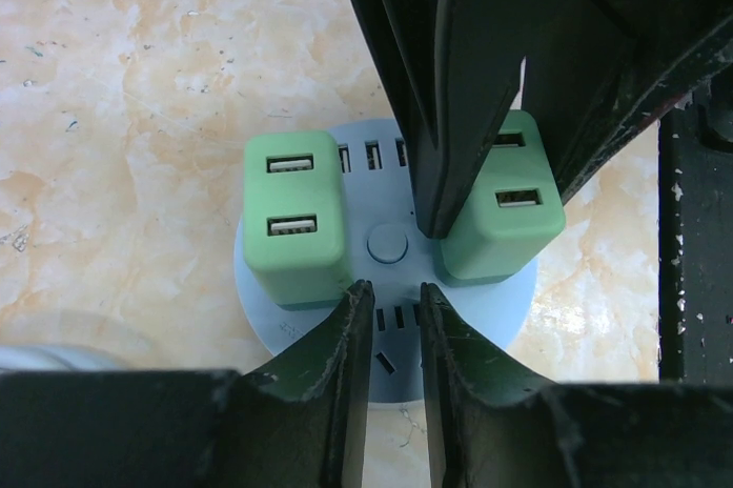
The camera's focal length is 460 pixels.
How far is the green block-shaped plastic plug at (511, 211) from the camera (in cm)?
11.7
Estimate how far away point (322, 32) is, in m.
0.236
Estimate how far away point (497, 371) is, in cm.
7.9
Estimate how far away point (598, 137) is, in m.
0.109
